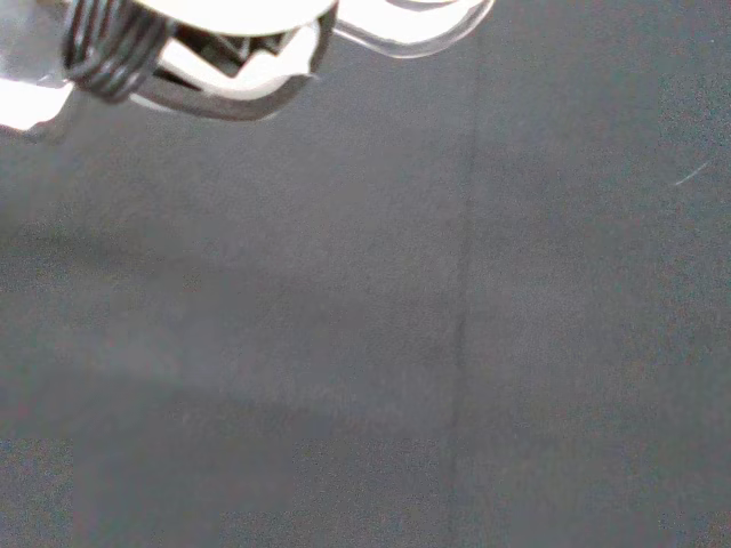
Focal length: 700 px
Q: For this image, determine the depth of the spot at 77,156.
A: about 33.8 cm
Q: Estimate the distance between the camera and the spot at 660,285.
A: about 35.9 cm
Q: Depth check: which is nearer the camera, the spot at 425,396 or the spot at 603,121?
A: the spot at 425,396
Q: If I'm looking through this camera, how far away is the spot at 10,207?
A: about 31.9 cm
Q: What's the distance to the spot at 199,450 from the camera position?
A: about 28.3 cm
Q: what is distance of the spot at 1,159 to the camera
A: about 33.0 cm
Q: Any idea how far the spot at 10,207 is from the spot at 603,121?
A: about 31.7 cm
